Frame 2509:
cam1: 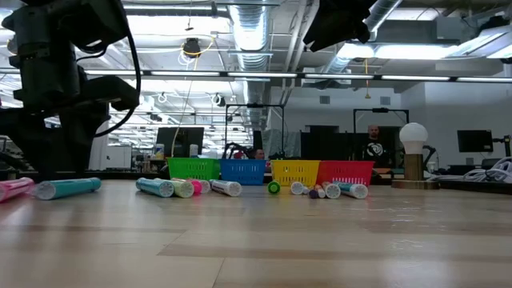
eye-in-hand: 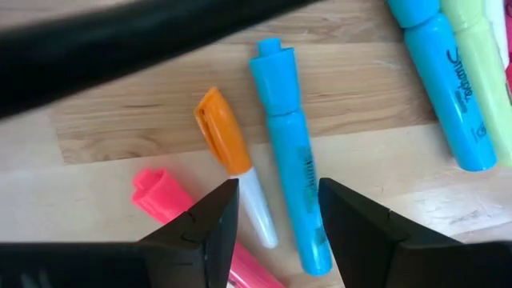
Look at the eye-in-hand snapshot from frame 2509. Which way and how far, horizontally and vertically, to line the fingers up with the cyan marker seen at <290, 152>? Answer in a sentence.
Lining up the fingers on the cyan marker seen at <290, 152> means moving them 0.4 centimetres right and 1.4 centimetres up.
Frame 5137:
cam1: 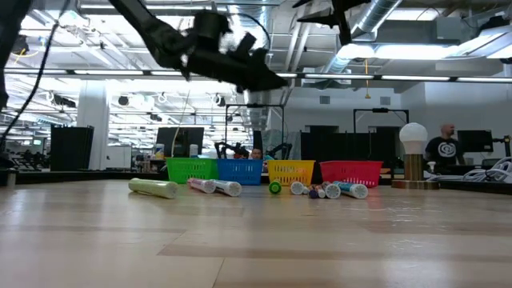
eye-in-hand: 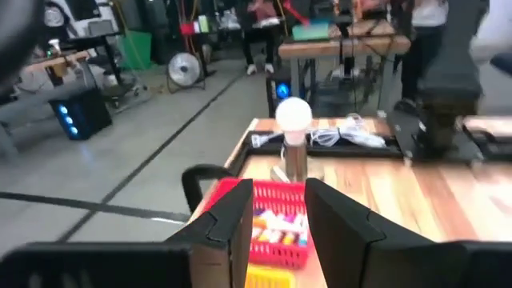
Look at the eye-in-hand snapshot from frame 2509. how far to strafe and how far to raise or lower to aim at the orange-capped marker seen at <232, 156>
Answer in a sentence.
To face the orange-capped marker seen at <232, 156> head-on, the hand should translate 2.1 centimetres left and 1.4 centimetres up.
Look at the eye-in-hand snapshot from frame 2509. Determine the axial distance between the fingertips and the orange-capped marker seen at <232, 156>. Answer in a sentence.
The forward offset of the orange-capped marker seen at <232, 156> from the gripper's fingertips along the gripper's axis is 0.5 centimetres.
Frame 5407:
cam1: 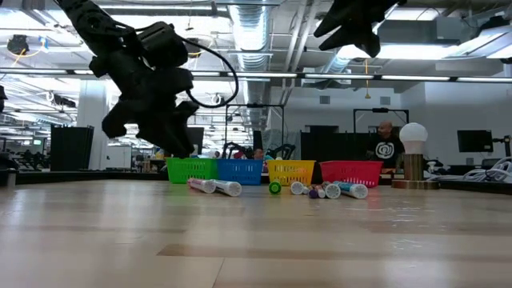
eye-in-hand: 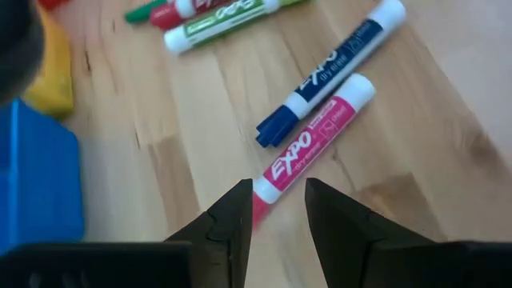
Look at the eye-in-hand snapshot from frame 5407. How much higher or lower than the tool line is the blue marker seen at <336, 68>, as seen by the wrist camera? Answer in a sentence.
Measured in the wrist cam image, the blue marker seen at <336, 68>'s vertical distance from the end effector's aim line is 4.6 centimetres up.
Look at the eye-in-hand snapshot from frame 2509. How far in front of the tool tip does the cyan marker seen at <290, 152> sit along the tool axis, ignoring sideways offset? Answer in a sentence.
In the gripper's forward direction, the gap from the tips to the cyan marker seen at <290, 152> measures 0.9 centimetres.
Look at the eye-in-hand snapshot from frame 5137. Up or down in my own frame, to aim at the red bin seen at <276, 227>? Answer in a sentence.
In the wrist camera image, pointing straight at the red bin seen at <276, 227> requires the gripper to move down.
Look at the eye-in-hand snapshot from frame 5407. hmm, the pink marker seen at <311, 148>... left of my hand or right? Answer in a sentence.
With the gripper as reference, the pink marker seen at <311, 148> sits to the right.
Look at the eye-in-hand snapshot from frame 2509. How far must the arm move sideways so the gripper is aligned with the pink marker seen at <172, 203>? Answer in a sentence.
The horizontal offset in the image from the tool tip to the pink marker seen at <172, 203> is 4.7 centimetres left.
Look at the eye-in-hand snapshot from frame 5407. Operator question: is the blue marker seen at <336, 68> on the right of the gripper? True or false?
True
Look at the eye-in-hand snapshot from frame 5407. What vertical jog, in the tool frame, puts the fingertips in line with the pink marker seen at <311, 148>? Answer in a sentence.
The up/down move of the end effector in its own frame that lines it up with the pink marker seen at <311, 148> is 0.3 centimetres up.
